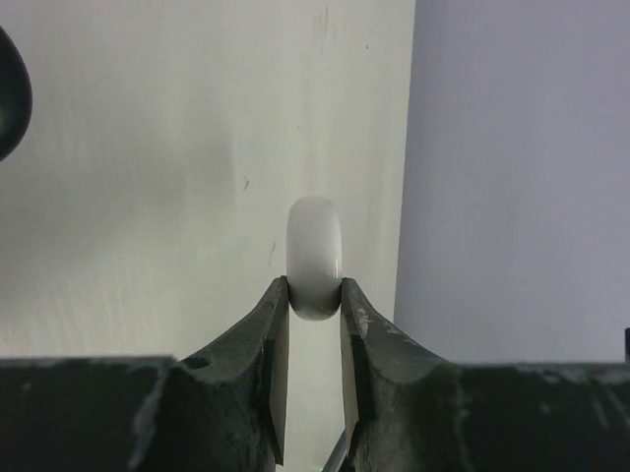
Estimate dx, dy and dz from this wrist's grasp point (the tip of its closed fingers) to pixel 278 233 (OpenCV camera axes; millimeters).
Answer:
(-27, -20, 117)

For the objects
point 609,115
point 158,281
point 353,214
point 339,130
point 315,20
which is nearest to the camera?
point 158,281

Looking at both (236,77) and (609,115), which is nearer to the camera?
(236,77)

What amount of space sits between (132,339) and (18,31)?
12.0 centimetres

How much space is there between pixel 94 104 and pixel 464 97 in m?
0.552

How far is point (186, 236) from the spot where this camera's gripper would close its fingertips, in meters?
0.077

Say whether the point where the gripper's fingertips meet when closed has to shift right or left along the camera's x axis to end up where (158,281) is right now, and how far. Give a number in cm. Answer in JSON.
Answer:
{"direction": "left", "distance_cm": 7.3}

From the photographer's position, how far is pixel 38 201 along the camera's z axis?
0.412 feet

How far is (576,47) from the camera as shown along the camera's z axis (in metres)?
0.497

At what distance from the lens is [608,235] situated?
547mm

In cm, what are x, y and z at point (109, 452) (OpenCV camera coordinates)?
(-1.6, 1.7, 2.9)

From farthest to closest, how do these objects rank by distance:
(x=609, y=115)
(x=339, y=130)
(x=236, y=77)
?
1. (x=609, y=115)
2. (x=339, y=130)
3. (x=236, y=77)

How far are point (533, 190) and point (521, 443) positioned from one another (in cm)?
62.6

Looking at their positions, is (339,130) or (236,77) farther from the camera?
(339,130)

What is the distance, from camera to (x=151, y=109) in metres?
0.159

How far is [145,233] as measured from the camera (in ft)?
0.545

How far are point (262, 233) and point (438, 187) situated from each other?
0.455 metres

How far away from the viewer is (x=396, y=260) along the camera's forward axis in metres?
0.607

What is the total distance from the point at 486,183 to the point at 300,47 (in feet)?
1.449

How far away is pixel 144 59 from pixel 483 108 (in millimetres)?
533

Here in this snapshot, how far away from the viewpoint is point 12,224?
0.120 metres

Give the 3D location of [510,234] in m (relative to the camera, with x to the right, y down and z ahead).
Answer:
(0.301, -0.001, 0.607)

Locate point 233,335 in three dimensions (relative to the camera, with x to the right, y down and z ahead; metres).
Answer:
(-0.020, 0.024, 0.090)

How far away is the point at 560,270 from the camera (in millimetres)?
591

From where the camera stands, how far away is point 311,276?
13.1 cm

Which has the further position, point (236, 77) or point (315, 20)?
point (315, 20)

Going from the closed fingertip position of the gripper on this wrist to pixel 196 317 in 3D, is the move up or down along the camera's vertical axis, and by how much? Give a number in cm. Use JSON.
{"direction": "down", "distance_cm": 2.5}
